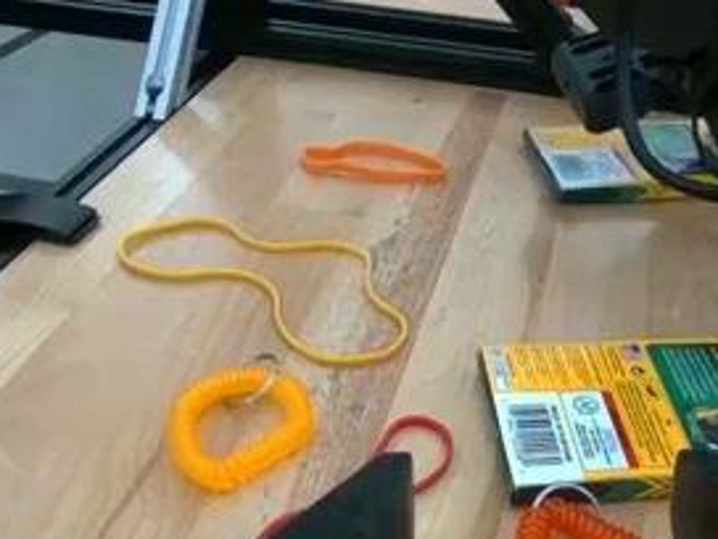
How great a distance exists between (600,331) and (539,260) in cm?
5.6

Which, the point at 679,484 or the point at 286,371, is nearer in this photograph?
the point at 679,484

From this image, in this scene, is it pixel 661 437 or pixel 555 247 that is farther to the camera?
pixel 555 247

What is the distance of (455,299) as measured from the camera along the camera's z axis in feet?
1.211

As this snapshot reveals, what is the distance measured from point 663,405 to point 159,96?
0.350 meters

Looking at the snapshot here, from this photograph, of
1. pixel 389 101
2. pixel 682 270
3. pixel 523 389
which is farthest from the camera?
pixel 389 101

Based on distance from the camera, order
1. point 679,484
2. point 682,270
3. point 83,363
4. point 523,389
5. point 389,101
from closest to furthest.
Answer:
point 679,484 < point 523,389 < point 83,363 < point 682,270 < point 389,101

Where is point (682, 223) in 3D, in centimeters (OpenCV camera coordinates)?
(16.5, -2.4, 42.5)

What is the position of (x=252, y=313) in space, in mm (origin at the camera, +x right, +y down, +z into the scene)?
(-43, 19, 362)

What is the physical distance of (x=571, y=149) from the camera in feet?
1.551

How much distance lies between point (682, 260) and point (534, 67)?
0.202 m

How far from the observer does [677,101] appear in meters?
0.389

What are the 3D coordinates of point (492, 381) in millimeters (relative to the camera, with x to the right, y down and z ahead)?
(49, 41, 307)

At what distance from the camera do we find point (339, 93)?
1.806 feet

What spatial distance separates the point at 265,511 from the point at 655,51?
223 millimetres

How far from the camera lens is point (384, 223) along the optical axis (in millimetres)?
423

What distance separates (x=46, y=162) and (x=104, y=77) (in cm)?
54.3

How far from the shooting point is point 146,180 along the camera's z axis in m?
0.456

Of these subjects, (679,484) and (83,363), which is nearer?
(679,484)

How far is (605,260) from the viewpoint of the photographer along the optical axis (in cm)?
39.5

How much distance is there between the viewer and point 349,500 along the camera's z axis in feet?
0.290

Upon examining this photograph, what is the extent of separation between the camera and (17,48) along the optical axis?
286.4 cm

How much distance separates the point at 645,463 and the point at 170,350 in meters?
0.185
